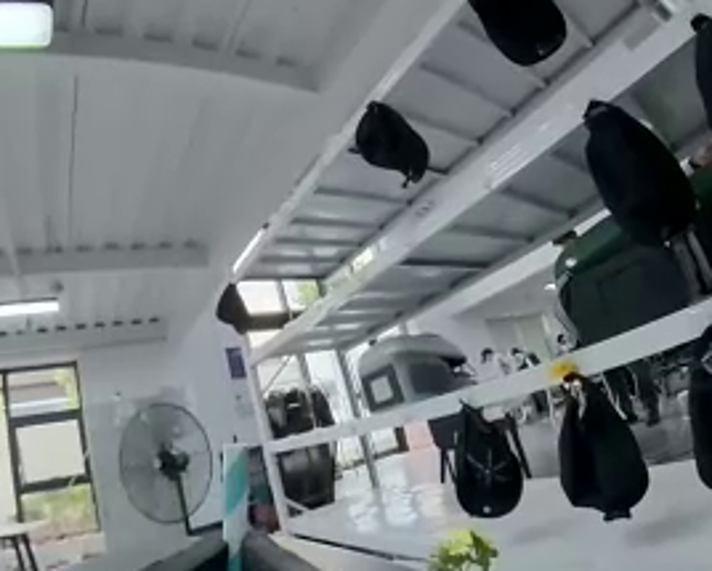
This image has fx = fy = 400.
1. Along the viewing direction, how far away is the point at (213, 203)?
approximately 116.8 inches
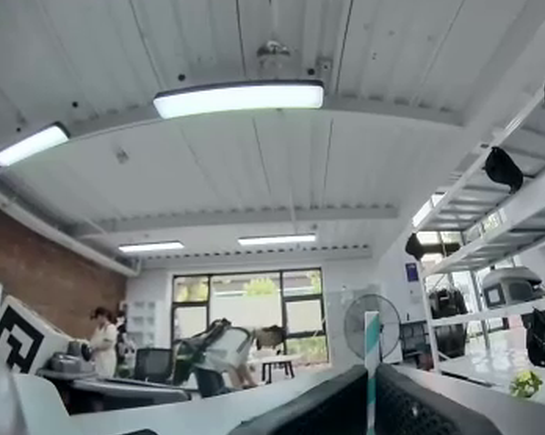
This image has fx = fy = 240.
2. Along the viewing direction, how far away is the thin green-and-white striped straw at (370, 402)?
approximately 3.2 inches
